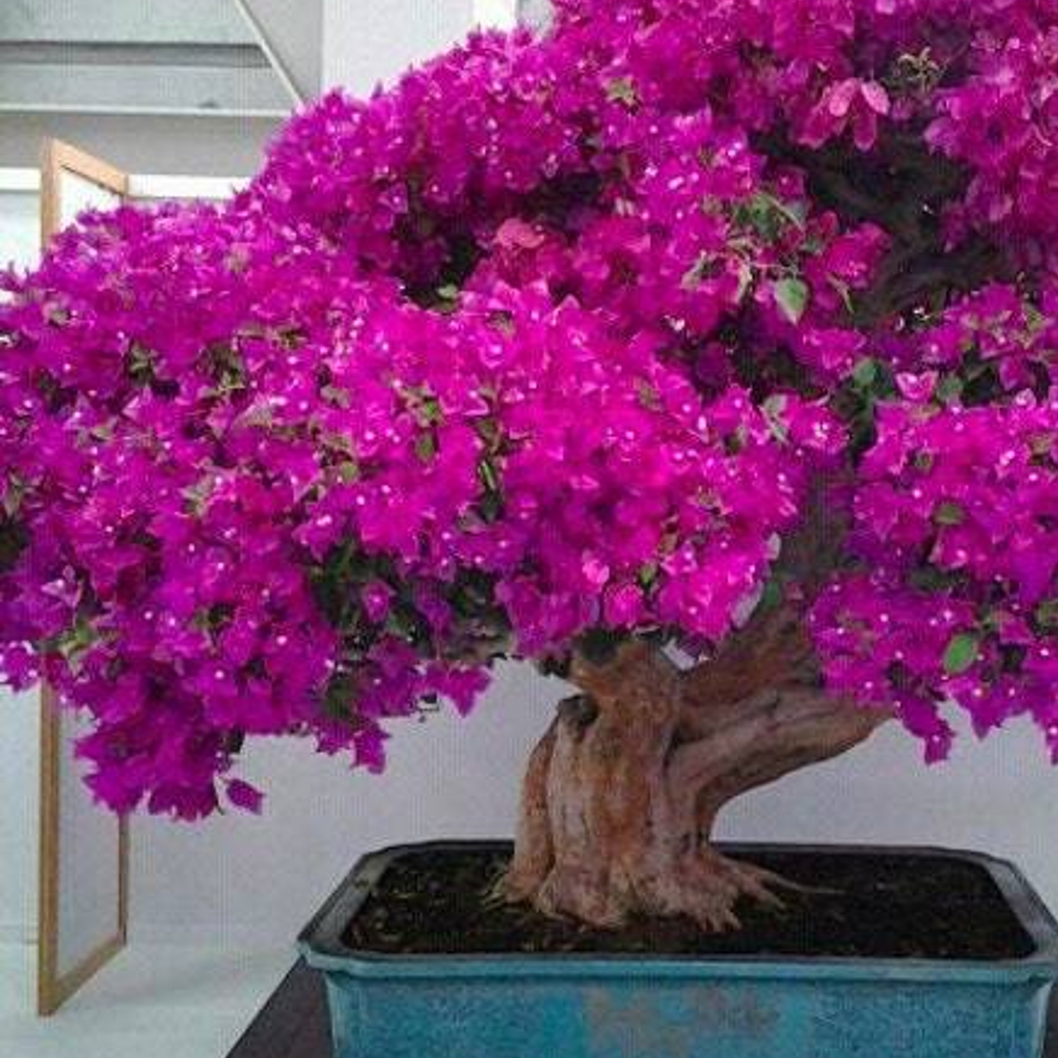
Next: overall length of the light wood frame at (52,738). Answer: Around 83 cm
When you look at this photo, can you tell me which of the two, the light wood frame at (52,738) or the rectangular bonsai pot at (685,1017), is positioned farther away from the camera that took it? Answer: The light wood frame
